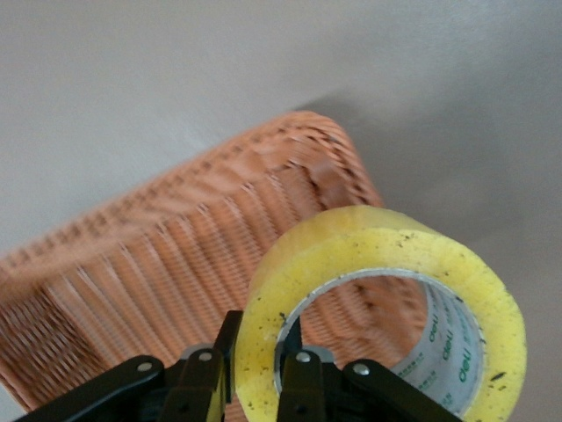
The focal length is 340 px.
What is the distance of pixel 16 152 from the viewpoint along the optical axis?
29.0 cm

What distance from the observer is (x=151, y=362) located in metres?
0.111

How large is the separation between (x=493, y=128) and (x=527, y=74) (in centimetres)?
4.5

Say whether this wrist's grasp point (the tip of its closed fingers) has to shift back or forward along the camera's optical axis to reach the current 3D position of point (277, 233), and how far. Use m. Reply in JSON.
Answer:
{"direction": "forward", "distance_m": 0.134}

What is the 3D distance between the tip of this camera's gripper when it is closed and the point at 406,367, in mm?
79

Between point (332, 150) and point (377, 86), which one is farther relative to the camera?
point (377, 86)

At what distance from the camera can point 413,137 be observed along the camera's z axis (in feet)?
0.902

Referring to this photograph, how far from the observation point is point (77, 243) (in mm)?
246

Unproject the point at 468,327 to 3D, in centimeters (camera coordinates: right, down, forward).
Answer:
(7.1, 4.3, 12.9)

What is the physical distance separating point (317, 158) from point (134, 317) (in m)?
0.236

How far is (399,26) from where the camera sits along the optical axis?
0.827 ft

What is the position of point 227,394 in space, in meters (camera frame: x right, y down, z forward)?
(-0.021, 0.067, 0.127)

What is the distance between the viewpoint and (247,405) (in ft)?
0.422

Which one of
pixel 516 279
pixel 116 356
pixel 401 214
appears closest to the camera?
pixel 401 214

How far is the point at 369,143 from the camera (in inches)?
10.92

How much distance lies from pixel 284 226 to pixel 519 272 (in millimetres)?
218

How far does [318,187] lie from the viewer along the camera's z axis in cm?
28.1

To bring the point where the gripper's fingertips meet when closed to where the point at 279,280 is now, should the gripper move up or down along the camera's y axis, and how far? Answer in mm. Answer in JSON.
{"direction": "up", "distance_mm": 39}

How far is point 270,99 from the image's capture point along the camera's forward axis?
10.62 inches

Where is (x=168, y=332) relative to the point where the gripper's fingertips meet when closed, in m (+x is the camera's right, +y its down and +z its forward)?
(-0.104, 0.054, 0.170)

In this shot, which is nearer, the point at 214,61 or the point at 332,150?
the point at 332,150

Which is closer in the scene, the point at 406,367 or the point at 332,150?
the point at 406,367

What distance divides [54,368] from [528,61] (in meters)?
0.477

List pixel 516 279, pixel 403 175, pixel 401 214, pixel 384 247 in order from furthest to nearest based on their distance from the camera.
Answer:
pixel 516 279
pixel 403 175
pixel 401 214
pixel 384 247

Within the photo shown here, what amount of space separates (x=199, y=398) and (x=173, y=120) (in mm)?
236

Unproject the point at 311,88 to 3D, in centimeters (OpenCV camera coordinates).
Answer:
(2.2, -9.9, 26.6)

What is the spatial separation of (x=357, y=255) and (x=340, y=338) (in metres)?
0.240
